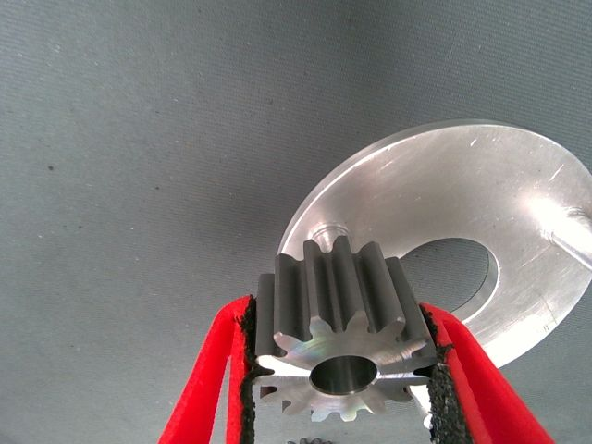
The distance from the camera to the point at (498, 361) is seven inches.
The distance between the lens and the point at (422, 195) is five inches.
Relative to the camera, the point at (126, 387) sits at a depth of seven inches.
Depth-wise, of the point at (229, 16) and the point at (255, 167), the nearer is the point at (229, 16).
